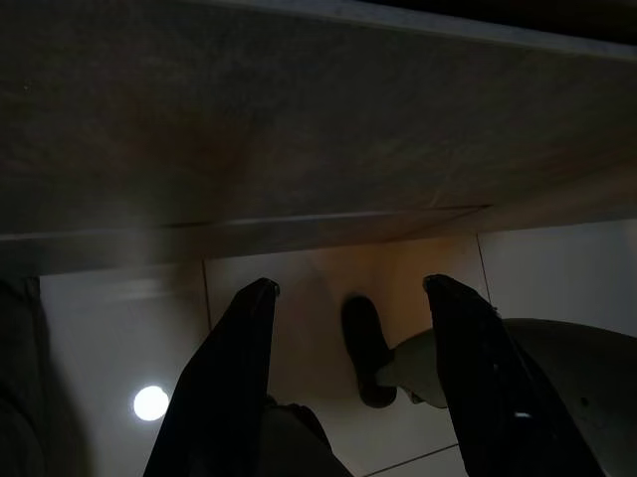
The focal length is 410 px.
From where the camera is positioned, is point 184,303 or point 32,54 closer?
point 32,54

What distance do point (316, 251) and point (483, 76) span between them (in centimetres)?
54.8

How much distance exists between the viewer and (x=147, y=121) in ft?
0.54

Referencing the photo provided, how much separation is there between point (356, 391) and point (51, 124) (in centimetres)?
63.1

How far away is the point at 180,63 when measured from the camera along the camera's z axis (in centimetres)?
13.0

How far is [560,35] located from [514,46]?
0.02 metres

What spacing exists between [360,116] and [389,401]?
0.60m

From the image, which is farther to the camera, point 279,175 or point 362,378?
point 362,378

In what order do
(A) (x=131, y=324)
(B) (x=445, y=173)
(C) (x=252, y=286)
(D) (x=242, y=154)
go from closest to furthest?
1. (C) (x=252, y=286)
2. (D) (x=242, y=154)
3. (B) (x=445, y=173)
4. (A) (x=131, y=324)

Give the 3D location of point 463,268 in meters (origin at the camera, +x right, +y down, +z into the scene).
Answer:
(0.286, 0.070, 0.818)

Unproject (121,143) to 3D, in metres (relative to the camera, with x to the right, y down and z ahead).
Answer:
(-0.091, -0.041, 0.181)

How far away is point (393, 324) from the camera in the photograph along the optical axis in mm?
733

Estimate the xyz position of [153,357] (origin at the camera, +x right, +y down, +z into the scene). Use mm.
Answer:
(-249, 181, 590)

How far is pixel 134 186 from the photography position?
0.24 m

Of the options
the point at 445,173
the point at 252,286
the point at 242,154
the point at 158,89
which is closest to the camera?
the point at 252,286

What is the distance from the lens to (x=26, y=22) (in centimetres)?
10.4

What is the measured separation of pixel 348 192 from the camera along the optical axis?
1.081ft

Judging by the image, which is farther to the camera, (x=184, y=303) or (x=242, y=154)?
(x=184, y=303)

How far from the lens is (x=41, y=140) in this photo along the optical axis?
16.9 cm

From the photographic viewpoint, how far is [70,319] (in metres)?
0.56

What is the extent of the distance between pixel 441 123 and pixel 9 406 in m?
0.53

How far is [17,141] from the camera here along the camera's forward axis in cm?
16.8

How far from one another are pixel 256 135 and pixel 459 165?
0.553 feet
